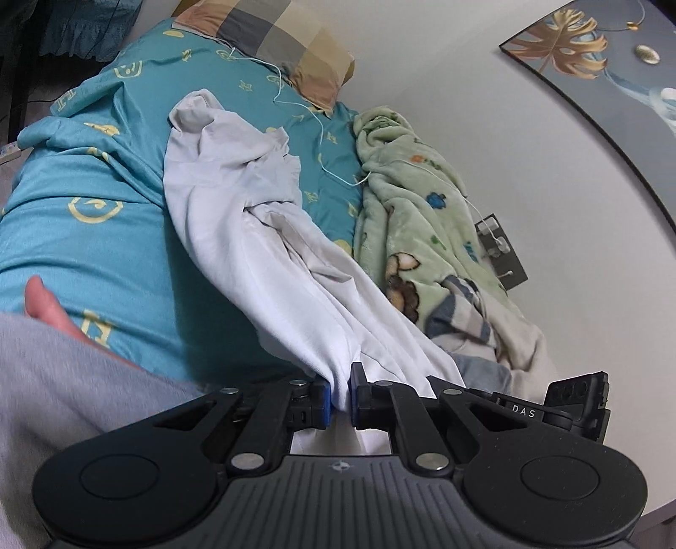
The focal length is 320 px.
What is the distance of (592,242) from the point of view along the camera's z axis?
700 mm

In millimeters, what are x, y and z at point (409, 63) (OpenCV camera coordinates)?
(349, -1201, 1280)

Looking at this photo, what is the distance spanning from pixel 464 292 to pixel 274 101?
0.724 m

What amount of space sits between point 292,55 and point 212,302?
3.454 ft

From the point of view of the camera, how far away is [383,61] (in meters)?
1.252

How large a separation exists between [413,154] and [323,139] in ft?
0.944

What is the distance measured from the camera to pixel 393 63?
127.4cm

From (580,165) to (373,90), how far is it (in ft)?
3.690

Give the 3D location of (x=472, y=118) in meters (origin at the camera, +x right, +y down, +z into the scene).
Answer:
(0.529, -0.715, 1.047)

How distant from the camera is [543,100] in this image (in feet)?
2.688

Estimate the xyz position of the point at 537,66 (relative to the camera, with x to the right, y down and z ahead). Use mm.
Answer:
(763, -892, 804)

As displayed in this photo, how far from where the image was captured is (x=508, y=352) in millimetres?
554

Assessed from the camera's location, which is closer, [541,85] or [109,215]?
[109,215]

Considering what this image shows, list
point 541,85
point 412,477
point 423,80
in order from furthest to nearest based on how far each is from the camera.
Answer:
point 423,80, point 541,85, point 412,477

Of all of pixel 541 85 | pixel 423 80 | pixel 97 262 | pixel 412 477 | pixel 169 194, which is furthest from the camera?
pixel 423 80

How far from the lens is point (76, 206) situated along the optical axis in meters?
0.264

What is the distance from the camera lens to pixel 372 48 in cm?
117.7

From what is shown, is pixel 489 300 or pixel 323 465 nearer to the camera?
pixel 323 465

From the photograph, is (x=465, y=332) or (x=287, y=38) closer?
(x=465, y=332)

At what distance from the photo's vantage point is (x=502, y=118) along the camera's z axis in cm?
94.9

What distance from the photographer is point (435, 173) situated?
0.774 meters

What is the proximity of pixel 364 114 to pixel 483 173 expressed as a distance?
0.498m

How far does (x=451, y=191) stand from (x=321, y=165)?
349 mm
